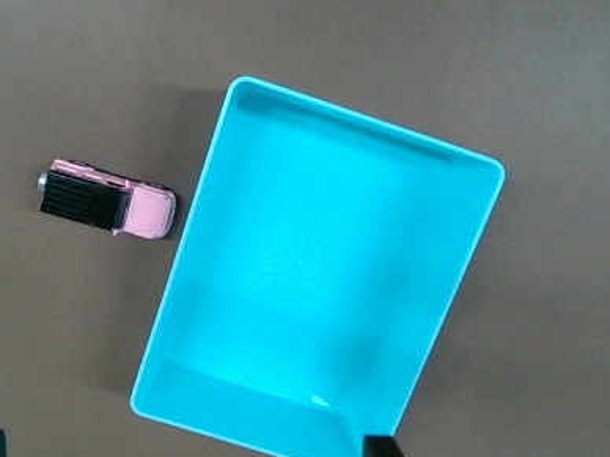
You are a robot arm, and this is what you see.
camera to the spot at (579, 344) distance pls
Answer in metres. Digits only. 0.678
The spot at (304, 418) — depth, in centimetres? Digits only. 64.2
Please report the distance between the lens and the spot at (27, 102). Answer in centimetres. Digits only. 56.8
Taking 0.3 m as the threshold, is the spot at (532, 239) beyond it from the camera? yes
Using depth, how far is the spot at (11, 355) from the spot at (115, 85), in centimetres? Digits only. 31.3
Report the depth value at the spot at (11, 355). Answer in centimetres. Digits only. 62.6
